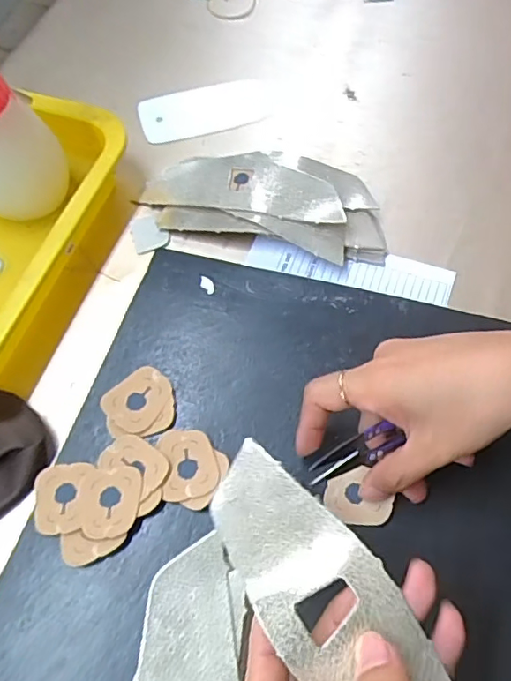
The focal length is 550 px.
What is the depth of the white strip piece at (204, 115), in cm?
47.0
